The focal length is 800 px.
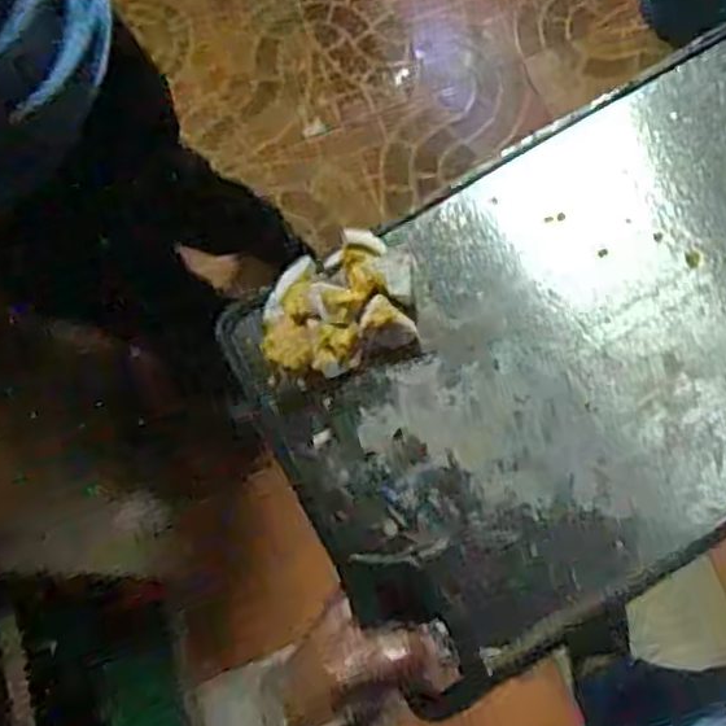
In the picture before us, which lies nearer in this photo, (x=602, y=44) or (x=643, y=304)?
(x=643, y=304)

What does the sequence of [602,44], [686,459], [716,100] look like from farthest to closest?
[602,44]
[716,100]
[686,459]

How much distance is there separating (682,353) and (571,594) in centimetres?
13.5

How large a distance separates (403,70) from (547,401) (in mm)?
1378

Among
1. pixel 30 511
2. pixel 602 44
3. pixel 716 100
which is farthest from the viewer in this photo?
pixel 602 44

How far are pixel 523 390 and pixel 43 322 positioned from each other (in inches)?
17.53

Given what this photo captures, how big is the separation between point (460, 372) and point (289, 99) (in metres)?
1.363

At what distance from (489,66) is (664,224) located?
128.8 cm

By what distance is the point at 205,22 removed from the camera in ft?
5.736

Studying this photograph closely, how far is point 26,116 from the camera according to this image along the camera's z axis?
2.197 feet

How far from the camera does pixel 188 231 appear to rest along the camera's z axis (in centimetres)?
120.2

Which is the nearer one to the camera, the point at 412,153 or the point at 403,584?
the point at 403,584

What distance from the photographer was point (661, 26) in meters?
1.435

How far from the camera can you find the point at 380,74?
5.351ft

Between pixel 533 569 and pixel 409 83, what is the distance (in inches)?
55.37

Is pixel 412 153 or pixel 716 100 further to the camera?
pixel 412 153

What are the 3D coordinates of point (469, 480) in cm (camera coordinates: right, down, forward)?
(5.5, 5.9, 40.2)

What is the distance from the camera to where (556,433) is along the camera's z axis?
1.313ft

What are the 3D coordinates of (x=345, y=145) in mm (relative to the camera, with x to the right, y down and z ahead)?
(-29, -430, 1580)

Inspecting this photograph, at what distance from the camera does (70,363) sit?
72.2 cm

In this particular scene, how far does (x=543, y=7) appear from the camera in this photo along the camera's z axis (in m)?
1.595

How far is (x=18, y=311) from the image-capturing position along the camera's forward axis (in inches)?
26.40

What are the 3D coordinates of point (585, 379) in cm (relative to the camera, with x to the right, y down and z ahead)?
(11.7, 0.9, 40.5)
